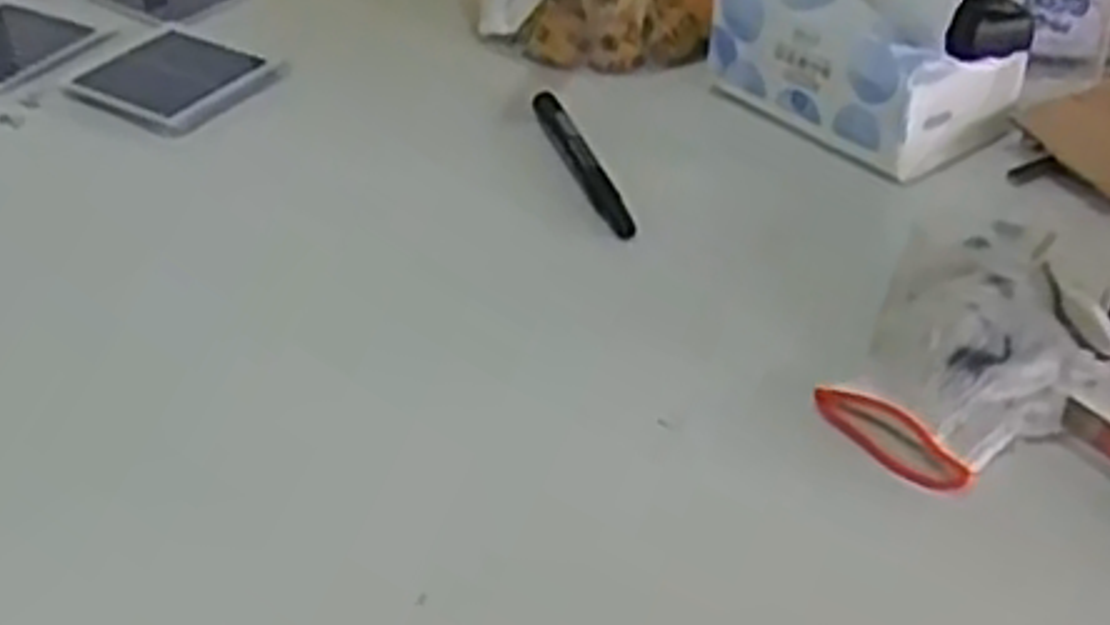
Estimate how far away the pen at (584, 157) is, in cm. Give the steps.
Opposite edges: (536, 93), (632, 239)
Real span across the line of sight ≈ 8.8 cm
Span in the image = √((632 − 536)² + (239 − 93)²) = 175 px
Focal length ≈ 1440 px
Distance from the camera = focal length × real span ÷ span in the image = 1440 × 8.8 ÷ 175 = 72.4 cm
